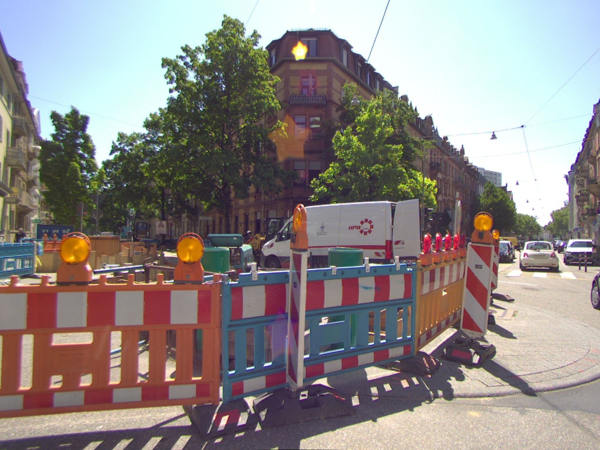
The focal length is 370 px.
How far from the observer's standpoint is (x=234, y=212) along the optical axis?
40653 mm

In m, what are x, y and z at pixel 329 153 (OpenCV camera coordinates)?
(2.44, -5.74, 31.04)

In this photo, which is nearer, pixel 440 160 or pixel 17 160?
pixel 17 160

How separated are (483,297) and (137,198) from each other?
4298 centimetres

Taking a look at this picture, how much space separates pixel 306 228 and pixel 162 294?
5825 mm

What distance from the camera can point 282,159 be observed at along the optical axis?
31590mm

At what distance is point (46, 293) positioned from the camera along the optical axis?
9.25 metres

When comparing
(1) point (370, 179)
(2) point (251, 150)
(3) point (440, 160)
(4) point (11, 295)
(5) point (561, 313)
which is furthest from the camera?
(3) point (440, 160)

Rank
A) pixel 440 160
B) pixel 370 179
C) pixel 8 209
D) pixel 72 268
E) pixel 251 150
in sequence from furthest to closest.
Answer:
pixel 440 160, pixel 8 209, pixel 251 150, pixel 370 179, pixel 72 268

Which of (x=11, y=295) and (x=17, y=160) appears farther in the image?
(x=17, y=160)

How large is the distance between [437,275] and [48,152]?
128 feet

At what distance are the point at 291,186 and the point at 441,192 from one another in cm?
4426

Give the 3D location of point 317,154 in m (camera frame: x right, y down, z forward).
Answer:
(1.44, -5.48, 29.97)

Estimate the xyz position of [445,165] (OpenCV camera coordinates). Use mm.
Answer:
(26022, -10209, 66092)

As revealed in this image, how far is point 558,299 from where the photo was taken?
29.4 feet

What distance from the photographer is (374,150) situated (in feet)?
68.2

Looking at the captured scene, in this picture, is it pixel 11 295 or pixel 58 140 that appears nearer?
pixel 11 295

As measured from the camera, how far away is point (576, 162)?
68.3 m

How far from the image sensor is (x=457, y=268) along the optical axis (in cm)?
505

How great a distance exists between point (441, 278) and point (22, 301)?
8562 mm

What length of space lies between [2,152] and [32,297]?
27878 mm

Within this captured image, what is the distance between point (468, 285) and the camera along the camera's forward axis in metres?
5.58

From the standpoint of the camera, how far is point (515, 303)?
7.97 m
